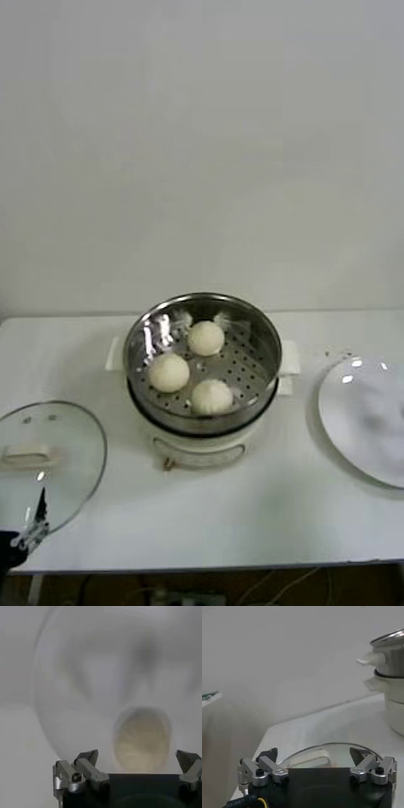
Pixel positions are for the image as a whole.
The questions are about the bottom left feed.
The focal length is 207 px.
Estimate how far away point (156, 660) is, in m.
0.31
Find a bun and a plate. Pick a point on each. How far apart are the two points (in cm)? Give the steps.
Bun: pixel (141, 739), depth ≈ 31.6 cm
Plate: pixel (82, 670), depth ≈ 29.3 cm
Gap across the image ≈ 13.3 cm
Depth gap = 31.6 − 29.3 = 2.3 cm
Straight-line distance = √(gap across the image² + depth gap²) = √(13.3² + 2.3²) = 13.5 cm
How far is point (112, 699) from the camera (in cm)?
30.4
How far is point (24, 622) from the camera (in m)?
0.28
